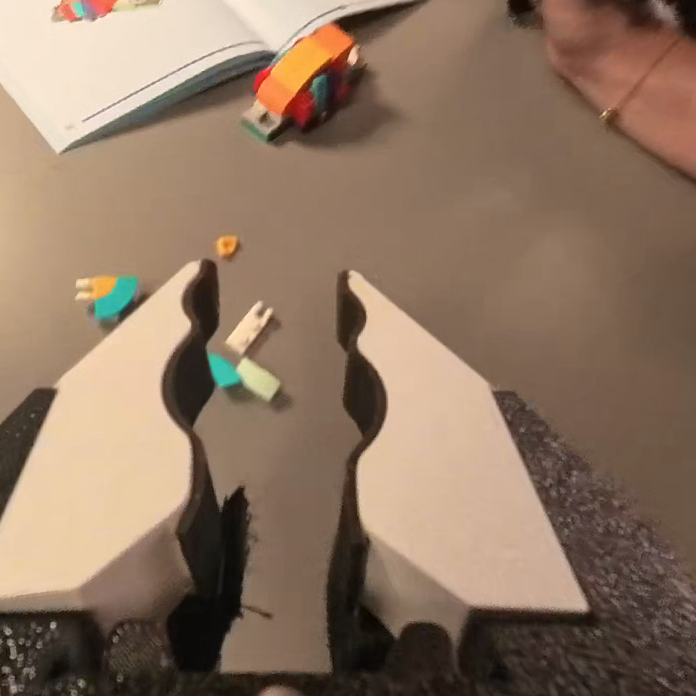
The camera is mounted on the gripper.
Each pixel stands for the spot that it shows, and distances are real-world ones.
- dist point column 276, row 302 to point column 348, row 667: 130 mm.
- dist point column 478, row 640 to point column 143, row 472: 47 mm.
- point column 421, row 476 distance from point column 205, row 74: 240 mm.
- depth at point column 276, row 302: 224 mm.
